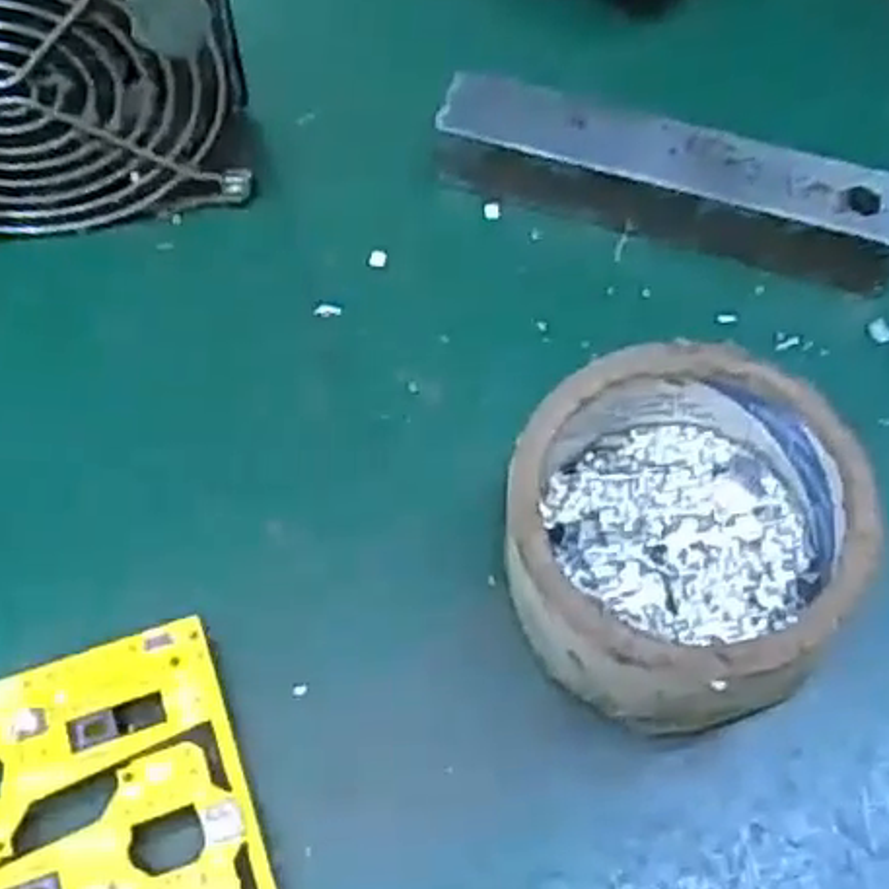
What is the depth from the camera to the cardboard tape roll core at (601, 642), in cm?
30.8
